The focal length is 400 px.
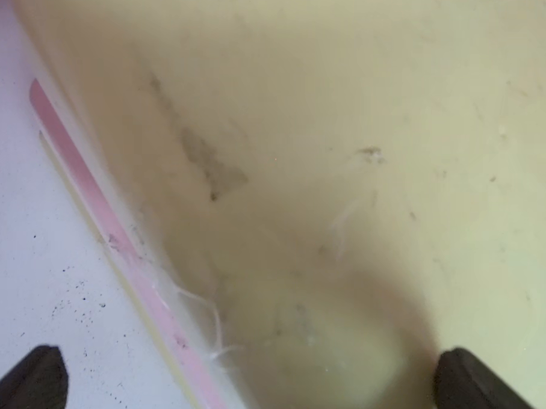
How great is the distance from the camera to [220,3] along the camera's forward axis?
0.084m

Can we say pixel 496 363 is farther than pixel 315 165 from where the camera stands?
Yes

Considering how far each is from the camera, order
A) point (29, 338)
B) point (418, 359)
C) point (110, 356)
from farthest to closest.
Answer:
point (110, 356) > point (29, 338) > point (418, 359)

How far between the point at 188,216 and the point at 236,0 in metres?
0.046

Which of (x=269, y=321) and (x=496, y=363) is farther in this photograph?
(x=496, y=363)

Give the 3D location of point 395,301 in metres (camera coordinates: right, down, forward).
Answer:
(0.028, 0.020, 0.100)

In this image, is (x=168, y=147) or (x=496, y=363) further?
(x=496, y=363)

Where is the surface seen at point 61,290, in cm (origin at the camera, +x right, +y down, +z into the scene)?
(-13.9, 5.1, 26.9)

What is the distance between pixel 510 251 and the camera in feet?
0.402

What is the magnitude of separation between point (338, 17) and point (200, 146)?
0.049m

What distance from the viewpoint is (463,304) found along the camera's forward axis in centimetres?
11.1

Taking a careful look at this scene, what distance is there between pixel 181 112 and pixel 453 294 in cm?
8.1

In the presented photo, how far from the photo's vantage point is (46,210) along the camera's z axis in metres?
0.267

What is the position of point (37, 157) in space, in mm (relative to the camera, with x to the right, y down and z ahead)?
(-160, -30, 266)

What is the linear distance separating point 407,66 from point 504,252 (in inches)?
2.26

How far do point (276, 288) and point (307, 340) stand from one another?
0.012m

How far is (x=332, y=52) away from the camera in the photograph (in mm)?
97

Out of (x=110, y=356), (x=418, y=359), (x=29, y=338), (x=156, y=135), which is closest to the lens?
(x=156, y=135)

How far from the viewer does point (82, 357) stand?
0.897 feet

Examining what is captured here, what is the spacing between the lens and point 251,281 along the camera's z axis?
0.084 m

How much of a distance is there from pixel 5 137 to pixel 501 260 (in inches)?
11.19

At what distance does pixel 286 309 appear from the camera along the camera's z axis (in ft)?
0.286

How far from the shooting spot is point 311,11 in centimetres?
9.5
